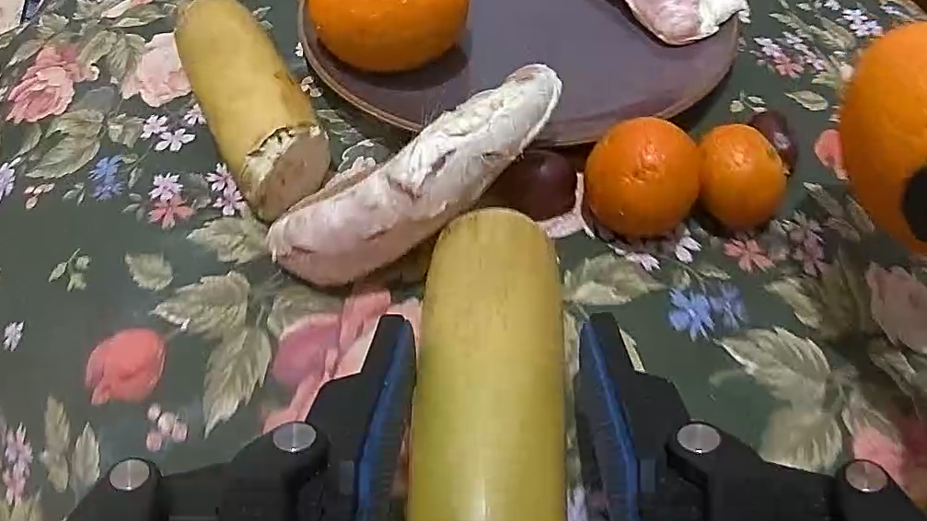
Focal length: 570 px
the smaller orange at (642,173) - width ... 3.5 cm
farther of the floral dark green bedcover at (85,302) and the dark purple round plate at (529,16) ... the dark purple round plate
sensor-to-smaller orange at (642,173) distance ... 15.7 cm
